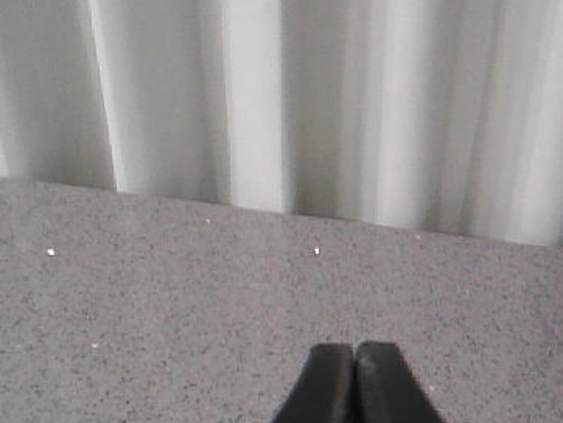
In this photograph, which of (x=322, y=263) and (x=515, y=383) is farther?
(x=322, y=263)

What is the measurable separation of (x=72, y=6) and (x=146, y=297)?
0.284 m

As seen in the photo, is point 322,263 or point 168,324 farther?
point 322,263

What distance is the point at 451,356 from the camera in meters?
0.557

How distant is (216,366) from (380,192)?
0.234 m

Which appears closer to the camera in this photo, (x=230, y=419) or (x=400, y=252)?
(x=230, y=419)

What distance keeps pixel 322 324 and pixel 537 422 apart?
17.3 centimetres

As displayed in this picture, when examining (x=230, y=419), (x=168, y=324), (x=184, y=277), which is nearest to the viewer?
(x=230, y=419)

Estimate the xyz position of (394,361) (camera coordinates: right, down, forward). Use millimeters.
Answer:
(16, 21, 109)

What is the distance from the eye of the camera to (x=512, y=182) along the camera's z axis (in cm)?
66.9

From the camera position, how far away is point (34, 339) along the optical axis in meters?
0.591

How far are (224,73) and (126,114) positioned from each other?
99 mm

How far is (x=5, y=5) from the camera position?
0.710 meters

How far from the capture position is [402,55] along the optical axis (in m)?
0.620

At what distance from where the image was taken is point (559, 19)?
0.574 meters

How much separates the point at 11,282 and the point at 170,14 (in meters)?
0.262

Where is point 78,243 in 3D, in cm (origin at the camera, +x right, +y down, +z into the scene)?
(-17.5, 2.8, 69.6)

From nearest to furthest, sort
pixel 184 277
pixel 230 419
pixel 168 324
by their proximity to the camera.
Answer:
pixel 230 419
pixel 168 324
pixel 184 277

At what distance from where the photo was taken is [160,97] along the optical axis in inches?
28.66

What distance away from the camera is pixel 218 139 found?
29.59 inches

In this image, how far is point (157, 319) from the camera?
1.983 feet

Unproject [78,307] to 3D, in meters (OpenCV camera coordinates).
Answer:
(-0.157, 0.075, 0.622)

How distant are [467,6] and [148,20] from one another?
0.275 metres
